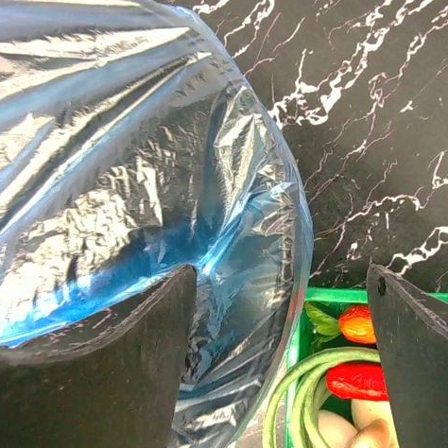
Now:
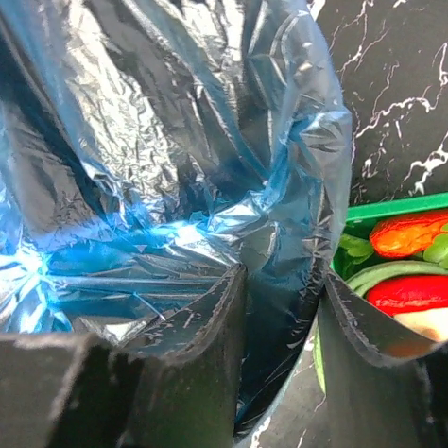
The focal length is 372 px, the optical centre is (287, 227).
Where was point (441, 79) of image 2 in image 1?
[434, 183]
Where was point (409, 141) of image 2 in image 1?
[395, 233]
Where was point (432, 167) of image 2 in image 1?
[413, 262]
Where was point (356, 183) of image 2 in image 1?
[339, 263]
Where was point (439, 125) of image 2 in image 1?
[425, 224]
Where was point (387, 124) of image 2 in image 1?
[377, 214]
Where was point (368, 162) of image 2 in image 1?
[354, 245]
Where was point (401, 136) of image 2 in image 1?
[388, 228]
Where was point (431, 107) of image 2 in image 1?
[421, 206]
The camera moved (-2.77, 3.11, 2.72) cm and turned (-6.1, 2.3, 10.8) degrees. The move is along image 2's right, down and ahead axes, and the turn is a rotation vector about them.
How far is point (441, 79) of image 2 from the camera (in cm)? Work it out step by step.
In image 1: (434, 183)
Lens distortion: small
With the camera's turn undone = (434, 183) rotated by (6.1, -2.3, -10.8) degrees = (406, 118)
Shift in y = 118 - 79 = 39 px
Pixels from centre = 118 - 227 = -109 px
Depth = (focal length * move down - pixels from centre * move ahead) / shift = (372 * 3.11 - (-109) * 2.72) / 39 = (1156.92 - (-296.48)) / 39 = 1453.4 / 39 = 37.3 cm
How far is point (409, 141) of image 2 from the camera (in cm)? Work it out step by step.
In image 1: (395, 233)
Lens distortion: small
With the camera's turn undone = (395, 233) rotated by (6.1, -2.3, -10.8) degrees = (375, 175)
Shift in x = 375 - 409 = -34 px
Pixels from centre = 375 - 287 = 88 px
Depth = (focal length * move right - pixels from centre * move ahead) / shift = (372 * (-2.77) - 88 * 2.72) / (-34) = (-1030.44 - 239.36) / (-34) = -1269.8 / (-34) = 37.3 cm
